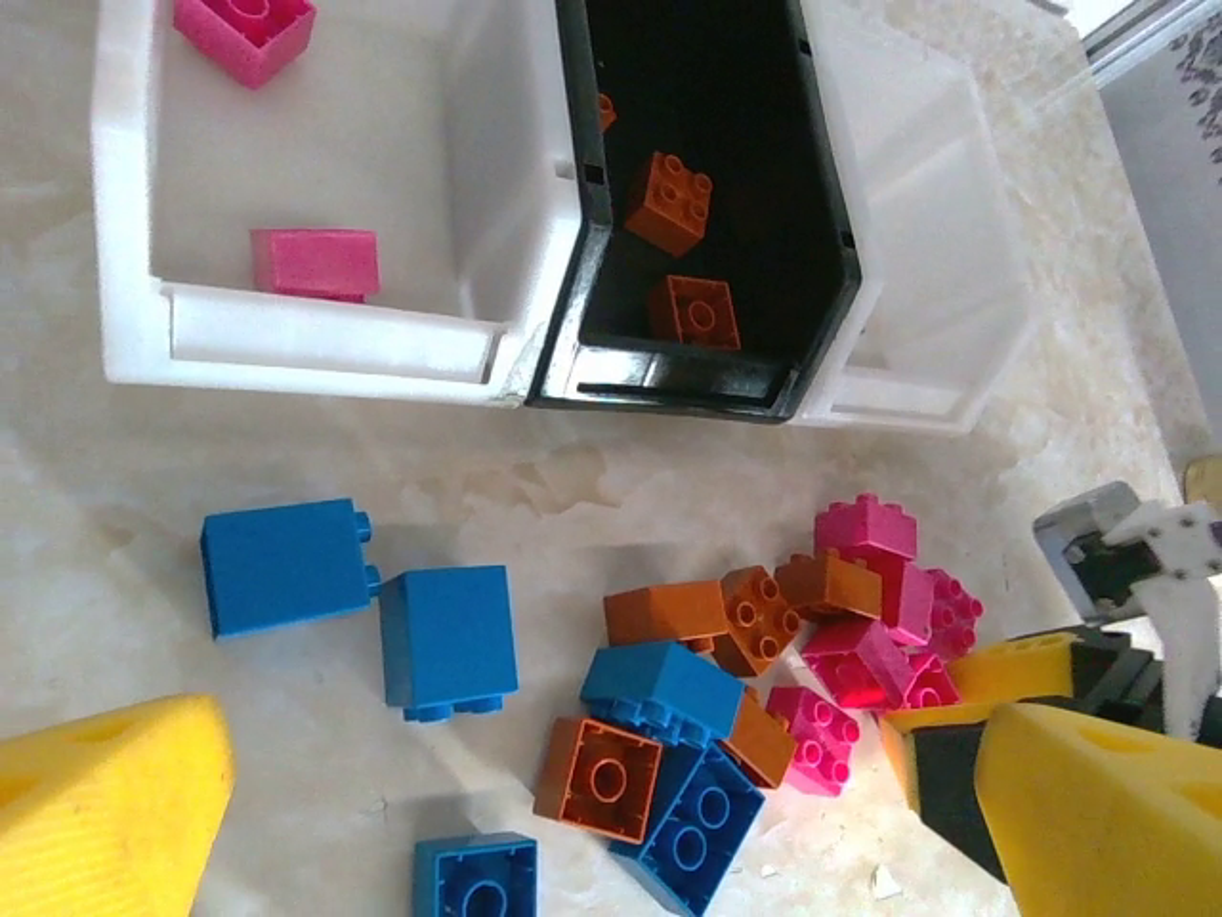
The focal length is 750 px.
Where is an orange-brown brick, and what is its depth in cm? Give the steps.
Pixel: (669, 199)
Opposite edges: (650, 242), (691, 171)
Span in pixels = sqrt((691 - 650)**2 + (242 - 171)**2) = 82 px
Real span ~ 3.7 cm
Depth = focal length * real span / span in pixels = 750 * 3.7 / 82 = 33.8 cm
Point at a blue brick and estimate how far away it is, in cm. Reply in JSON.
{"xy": [655, 688], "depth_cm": 22.8}
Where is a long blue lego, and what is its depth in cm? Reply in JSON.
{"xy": [707, 803], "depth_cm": 26.1}
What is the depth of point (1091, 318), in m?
0.541
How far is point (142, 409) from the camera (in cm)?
22.1
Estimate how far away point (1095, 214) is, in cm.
59.3
